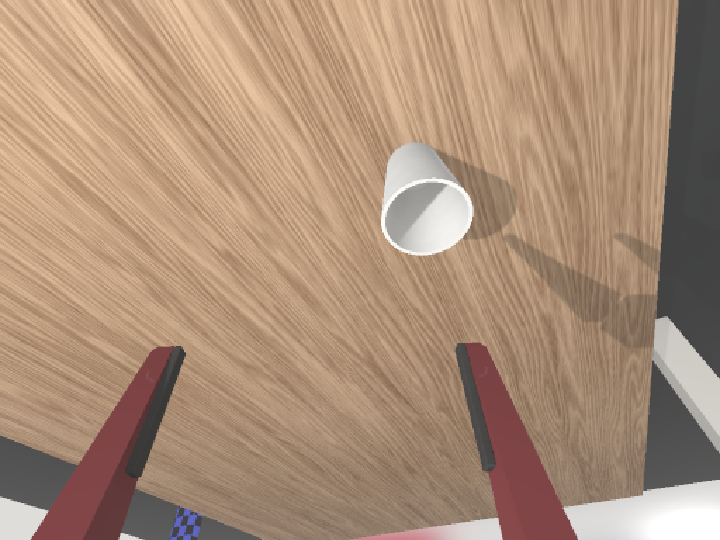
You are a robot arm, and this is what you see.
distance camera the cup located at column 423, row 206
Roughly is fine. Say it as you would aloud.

thirty-four centimetres

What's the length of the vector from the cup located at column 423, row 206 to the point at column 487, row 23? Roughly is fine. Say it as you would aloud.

fourteen centimetres

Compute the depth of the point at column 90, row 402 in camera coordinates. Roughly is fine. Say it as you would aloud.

sixty-one centimetres

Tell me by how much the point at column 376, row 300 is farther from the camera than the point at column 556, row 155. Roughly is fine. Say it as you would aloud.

twelve centimetres

